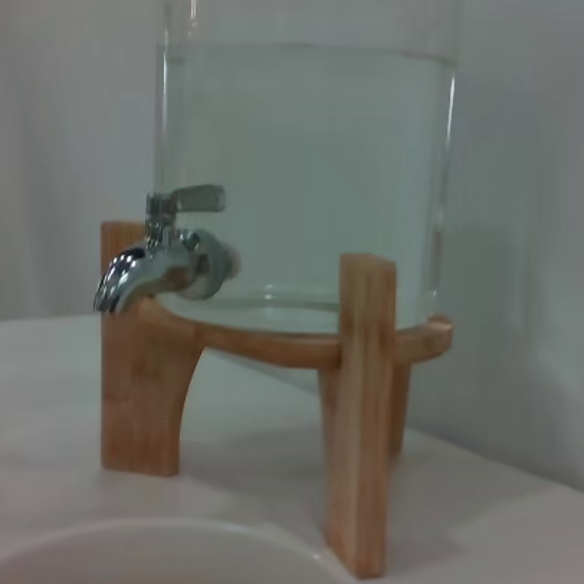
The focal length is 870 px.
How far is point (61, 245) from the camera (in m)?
0.968
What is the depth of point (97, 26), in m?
0.881
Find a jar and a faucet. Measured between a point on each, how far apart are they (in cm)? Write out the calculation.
Jar: pixel (305, 78), depth ~ 38.7 cm
Faucet: pixel (183, 261), depth ~ 39.6 cm
Offset in the image plane ~ 9.8 cm
Depth offset = 39.6 - 38.7 = 0.9 cm
Total distance = sqrt(offset in the image plane**2 + depth offset**2) = sqrt(9.8**2 + 0.9**2) = 9.8 cm
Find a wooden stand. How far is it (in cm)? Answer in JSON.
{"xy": [151, 347], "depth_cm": 47.7}
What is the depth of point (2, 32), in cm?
100.4
